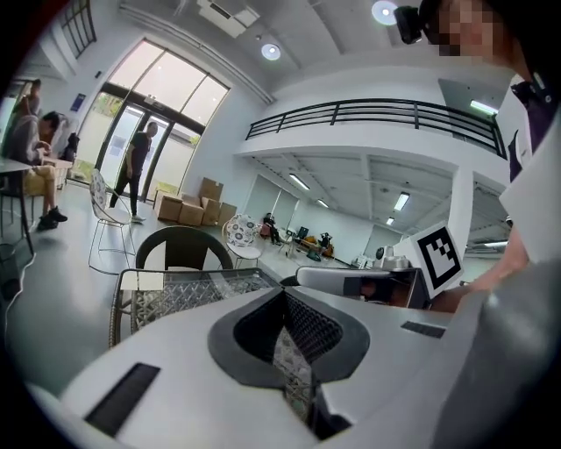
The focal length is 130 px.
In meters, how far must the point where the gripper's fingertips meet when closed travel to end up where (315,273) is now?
0.037

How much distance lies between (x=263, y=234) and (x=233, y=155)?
2853 millimetres

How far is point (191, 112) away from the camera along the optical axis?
2.340 metres

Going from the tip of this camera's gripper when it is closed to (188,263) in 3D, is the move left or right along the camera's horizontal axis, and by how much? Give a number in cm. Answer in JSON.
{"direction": "left", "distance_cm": 59.0}

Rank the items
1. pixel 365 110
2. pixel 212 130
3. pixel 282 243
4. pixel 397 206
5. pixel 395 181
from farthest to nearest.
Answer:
pixel 282 243, pixel 212 130, pixel 397 206, pixel 395 181, pixel 365 110

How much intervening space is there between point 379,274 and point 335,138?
2.182 m

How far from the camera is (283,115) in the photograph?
2.681 meters

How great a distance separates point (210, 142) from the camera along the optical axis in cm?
283.2

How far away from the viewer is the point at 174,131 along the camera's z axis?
89.51 inches

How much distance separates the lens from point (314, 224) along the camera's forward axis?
607.0cm

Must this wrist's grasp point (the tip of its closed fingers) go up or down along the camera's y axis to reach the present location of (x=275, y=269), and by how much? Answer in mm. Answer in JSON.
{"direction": "down", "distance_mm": 933}

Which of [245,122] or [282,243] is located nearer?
[245,122]

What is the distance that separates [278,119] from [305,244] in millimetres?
4480

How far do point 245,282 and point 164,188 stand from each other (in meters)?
3.539

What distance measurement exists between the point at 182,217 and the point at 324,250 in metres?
5.070

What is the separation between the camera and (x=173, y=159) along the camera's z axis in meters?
2.509

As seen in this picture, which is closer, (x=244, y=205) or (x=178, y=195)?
(x=178, y=195)

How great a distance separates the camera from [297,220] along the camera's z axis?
21.130 feet

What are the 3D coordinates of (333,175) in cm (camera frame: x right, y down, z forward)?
(130.7, -117.9, 308.9)

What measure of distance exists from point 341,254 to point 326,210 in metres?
2.055

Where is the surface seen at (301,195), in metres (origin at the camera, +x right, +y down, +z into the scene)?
(0.933, -1.255, 5.865)

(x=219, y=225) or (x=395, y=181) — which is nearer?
(x=395, y=181)

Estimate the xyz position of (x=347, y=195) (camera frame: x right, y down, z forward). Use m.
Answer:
(2.089, -0.876, 3.881)

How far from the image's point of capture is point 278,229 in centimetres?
527.1

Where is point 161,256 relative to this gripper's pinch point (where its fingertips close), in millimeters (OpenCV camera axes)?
(-1530, 377, 1212)

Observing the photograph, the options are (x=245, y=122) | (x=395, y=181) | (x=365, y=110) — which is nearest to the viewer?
(x=365, y=110)

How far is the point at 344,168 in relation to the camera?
261.9cm
